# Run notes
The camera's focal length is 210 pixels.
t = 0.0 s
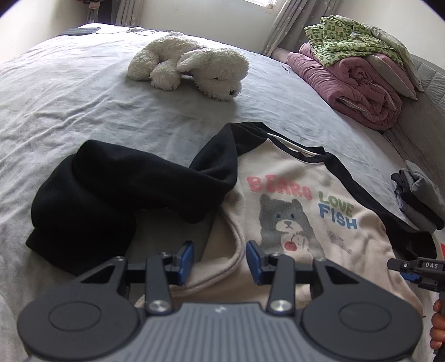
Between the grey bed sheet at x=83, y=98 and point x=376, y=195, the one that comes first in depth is the grey bed sheet at x=83, y=98.
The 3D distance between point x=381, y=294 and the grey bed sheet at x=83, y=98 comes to forty-four centimetres.
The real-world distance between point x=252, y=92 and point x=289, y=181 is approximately thirty-five centimetres.
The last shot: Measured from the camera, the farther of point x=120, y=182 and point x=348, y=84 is point x=348, y=84.
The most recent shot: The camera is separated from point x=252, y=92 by fifty-two centimetres.
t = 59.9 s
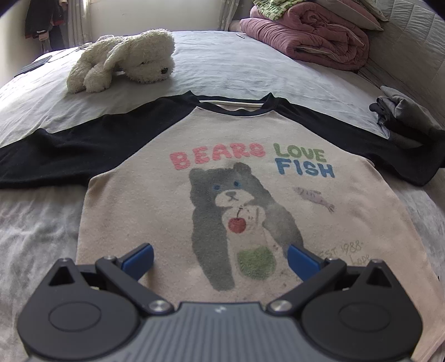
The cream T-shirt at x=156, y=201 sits eighteen centimetres from the camera.
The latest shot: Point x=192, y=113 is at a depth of twenty-eight centimetres.
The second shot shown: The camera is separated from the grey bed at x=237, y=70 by forty-seven centimetres.
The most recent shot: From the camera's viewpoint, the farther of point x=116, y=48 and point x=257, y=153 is point x=116, y=48.
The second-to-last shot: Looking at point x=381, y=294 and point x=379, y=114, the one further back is point x=379, y=114.
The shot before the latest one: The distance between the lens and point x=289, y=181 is twenty-nine centimetres.
